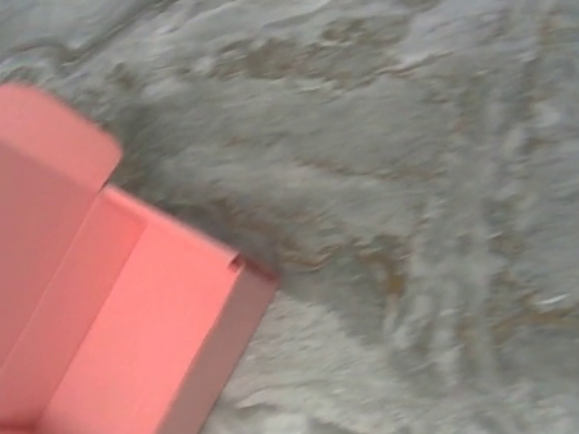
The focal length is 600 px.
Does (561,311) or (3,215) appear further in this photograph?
(3,215)

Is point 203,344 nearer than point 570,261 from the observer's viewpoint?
No

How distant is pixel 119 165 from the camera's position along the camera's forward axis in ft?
1.249

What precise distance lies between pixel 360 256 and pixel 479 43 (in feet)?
0.375

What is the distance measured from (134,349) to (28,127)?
130mm

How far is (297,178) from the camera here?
0.312m

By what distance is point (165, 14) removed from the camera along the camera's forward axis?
0.410 m

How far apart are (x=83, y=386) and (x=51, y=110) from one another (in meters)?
0.157

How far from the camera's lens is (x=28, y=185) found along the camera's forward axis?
27.9 cm

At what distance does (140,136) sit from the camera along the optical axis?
0.380 m

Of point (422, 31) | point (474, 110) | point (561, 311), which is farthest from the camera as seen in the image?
point (422, 31)

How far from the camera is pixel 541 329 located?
235 millimetres

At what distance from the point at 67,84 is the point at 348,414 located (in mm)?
323

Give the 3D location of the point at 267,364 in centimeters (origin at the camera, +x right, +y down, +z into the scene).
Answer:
(-1.1, 7.1, 28.2)

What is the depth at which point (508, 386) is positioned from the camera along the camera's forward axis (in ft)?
0.762

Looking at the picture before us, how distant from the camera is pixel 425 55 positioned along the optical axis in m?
0.303

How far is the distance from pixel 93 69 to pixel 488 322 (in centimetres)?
32.6

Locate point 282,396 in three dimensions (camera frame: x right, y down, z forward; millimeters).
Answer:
(-3, 84, 272)

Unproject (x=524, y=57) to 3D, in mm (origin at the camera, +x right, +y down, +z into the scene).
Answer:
(104, -70, 279)

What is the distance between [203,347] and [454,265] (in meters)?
0.115

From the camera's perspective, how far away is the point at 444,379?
0.799 ft

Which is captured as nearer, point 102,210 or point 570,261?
point 570,261

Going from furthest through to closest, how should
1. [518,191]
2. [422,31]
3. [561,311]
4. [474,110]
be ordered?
[422,31] → [474,110] → [518,191] → [561,311]
